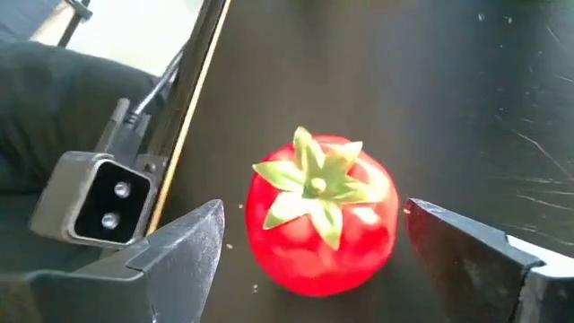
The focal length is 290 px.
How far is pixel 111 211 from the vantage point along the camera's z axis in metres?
0.161

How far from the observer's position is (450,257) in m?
0.081

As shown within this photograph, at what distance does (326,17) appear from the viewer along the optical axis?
0.730 ft

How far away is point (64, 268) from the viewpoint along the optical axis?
195 mm

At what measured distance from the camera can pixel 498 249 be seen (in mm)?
66

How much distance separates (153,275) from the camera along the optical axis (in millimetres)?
61

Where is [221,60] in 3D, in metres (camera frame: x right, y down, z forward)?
(-0.056, -0.080, 0.228)

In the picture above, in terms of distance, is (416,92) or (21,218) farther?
(21,218)

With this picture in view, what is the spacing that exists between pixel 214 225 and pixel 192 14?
228 millimetres

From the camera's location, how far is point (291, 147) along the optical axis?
4.82 inches

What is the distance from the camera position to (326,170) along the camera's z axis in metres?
0.113

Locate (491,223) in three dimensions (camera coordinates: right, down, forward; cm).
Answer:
(10.4, 3.2, 15.2)

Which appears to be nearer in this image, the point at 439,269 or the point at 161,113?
the point at 439,269

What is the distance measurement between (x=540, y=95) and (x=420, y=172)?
86 millimetres

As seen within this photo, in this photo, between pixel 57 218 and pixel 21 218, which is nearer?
pixel 57 218

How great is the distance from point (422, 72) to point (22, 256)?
0.306 metres

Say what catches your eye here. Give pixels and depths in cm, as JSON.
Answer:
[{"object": "tomato", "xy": [324, 215], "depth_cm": 10.6}]

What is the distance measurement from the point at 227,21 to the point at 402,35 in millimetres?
140
